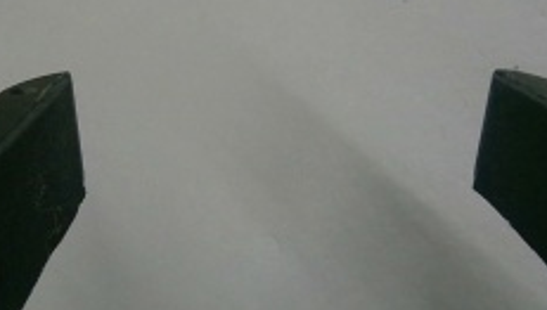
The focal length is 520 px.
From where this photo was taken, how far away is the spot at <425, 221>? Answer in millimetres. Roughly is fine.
The camera's distance to the spot at <425, 221> comes out to 138mm.
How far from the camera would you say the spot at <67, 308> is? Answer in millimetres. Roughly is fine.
The camera depth at the spot at <67, 308> is 149mm.
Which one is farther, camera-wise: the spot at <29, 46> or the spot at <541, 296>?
Of the spot at <29, 46> and the spot at <541, 296>, the camera is farther from the spot at <29, 46>.
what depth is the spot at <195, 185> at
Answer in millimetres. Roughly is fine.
The spot at <195, 185> sits 156mm from the camera.
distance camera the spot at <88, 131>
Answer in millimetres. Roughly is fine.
Looking through the camera, the spot at <88, 131> is about 172mm away.
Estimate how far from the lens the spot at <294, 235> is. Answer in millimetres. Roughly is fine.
The spot at <294, 235> is at a depth of 144mm.
